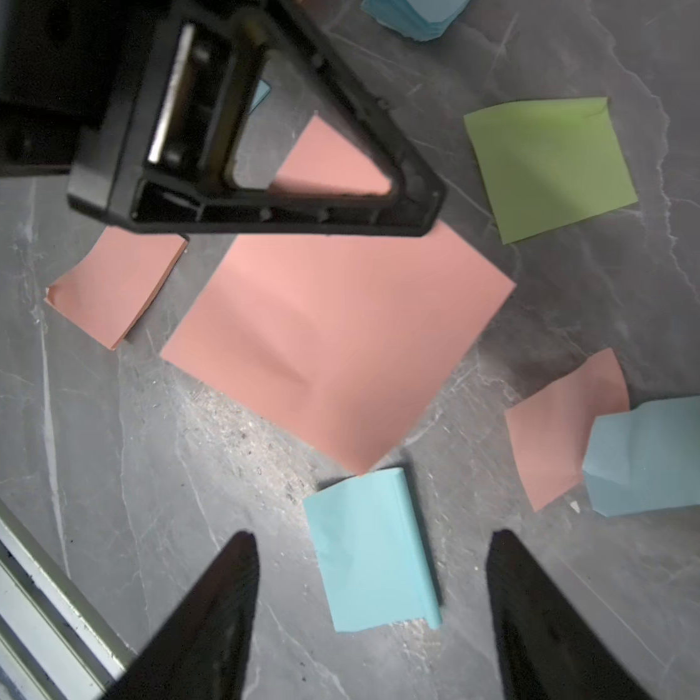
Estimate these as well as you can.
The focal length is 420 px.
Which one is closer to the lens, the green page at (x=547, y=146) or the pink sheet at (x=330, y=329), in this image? the pink sheet
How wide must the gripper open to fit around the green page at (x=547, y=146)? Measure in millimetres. about 73 mm
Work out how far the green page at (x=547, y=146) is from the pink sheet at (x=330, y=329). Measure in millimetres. about 181 mm
